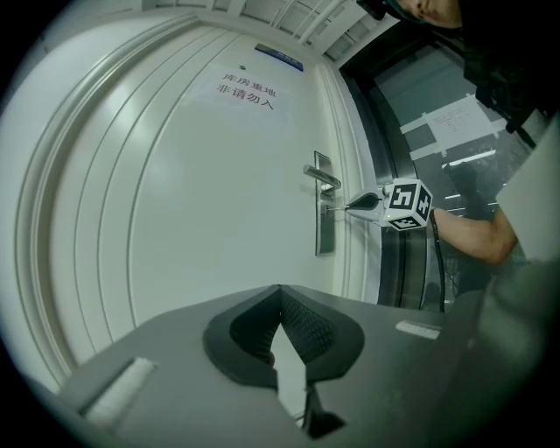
Quick sanity check: the plate located at (x=325, y=232) more than 22 cm out from the camera?
Yes.
How far from the camera would you say the surface at (x=290, y=169) is?
35.3 cm.
What distance is the surface at (x=185, y=248) from the camera at?
22.1 cm.
Which one is less deep in the scene, the surface at (x=354, y=225) or the surface at (x=200, y=173)?
The surface at (x=200, y=173).
Distance of the surface at (x=347, y=248) from the lens?
38.3 cm.
How far does the surface at (x=366, y=136) sit from the plate located at (x=325, y=232)?
66.5 cm.
